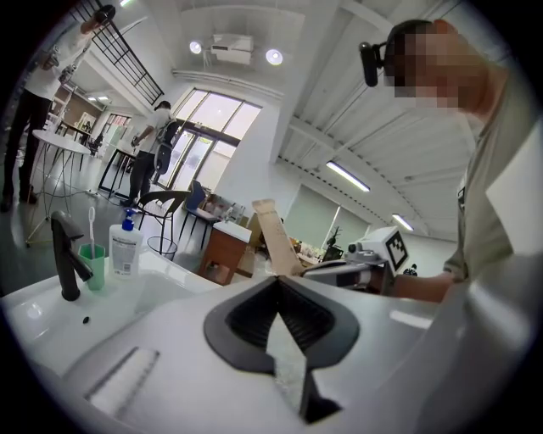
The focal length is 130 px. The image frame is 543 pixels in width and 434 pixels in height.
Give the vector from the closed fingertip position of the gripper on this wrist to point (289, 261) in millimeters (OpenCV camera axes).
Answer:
(16, 15, 73)

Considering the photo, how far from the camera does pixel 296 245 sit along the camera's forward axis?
4.202 meters

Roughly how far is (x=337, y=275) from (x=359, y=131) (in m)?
2.449

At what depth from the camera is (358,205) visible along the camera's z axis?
4.464 metres

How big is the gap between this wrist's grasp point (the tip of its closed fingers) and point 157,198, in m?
1.239

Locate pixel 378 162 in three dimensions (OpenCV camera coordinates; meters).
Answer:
(2.081, -1.054, 2.018)

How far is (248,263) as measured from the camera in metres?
2.493

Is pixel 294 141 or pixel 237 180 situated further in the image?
pixel 237 180

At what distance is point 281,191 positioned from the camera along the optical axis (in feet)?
13.589

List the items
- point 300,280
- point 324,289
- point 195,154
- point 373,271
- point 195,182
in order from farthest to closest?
point 195,154 > point 195,182 > point 373,271 > point 300,280 > point 324,289

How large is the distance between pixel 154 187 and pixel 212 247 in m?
4.174

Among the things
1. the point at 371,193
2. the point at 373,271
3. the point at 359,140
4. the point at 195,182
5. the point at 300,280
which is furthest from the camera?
the point at 371,193

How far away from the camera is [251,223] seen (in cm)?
399.7

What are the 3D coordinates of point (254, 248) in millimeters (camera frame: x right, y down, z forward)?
(-564, 1010, 3771)

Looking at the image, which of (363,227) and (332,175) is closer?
(332,175)

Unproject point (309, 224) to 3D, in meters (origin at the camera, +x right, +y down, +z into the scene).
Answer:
(1.243, 0.311, 4.392)

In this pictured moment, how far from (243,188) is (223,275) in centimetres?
293.6

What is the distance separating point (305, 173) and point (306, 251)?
2.713 metres

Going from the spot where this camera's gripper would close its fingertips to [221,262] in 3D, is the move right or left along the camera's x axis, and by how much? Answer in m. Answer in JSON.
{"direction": "left", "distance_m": 0.581}

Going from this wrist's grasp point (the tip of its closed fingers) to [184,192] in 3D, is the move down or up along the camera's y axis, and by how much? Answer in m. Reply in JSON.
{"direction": "up", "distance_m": 0.269}

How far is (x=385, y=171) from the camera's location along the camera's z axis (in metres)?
2.130

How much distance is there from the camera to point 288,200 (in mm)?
4200

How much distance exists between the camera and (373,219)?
15.190ft

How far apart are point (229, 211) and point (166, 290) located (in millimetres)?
1284

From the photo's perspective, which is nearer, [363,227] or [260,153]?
[260,153]

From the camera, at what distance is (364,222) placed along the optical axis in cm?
458.3

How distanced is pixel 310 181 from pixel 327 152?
1.657 metres
